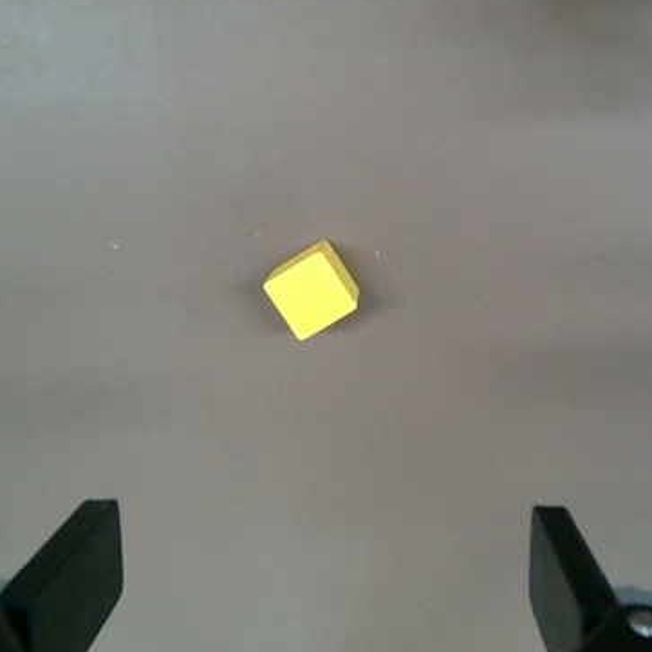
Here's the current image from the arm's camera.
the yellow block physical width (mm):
55
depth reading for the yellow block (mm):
485
